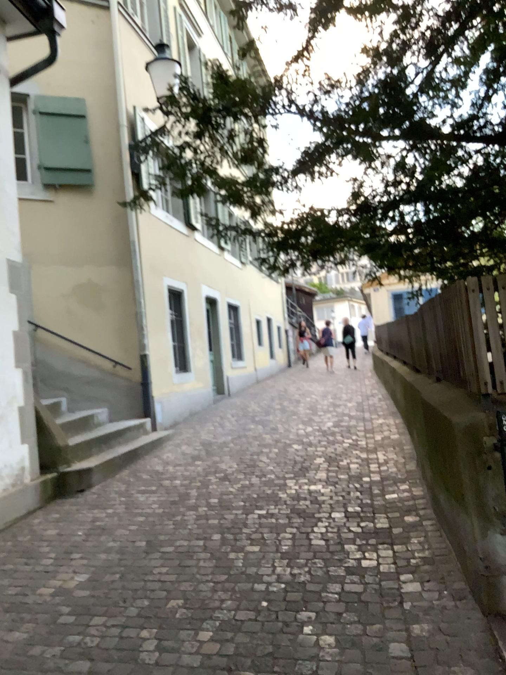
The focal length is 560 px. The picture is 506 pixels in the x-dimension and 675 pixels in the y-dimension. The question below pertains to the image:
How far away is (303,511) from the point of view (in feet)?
13.8

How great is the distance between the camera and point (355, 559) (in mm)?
3330

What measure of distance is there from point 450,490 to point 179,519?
2.12 metres

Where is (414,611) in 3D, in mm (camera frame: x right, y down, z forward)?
(773, 1343, 2695)

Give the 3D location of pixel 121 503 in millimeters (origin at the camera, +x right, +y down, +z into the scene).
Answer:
(-1068, 1418, 4621)

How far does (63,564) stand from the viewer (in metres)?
3.55

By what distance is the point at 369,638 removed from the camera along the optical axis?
2539 millimetres

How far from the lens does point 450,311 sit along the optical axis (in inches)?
118

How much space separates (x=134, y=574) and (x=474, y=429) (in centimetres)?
211

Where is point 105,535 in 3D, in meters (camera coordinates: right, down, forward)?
(-1.03, 1.45, 3.98)

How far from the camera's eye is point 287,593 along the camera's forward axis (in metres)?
3.00

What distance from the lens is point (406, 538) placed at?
3.53m

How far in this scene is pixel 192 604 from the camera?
2955mm

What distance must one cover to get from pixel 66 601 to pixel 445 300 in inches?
103

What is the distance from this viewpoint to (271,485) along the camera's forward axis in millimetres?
4906
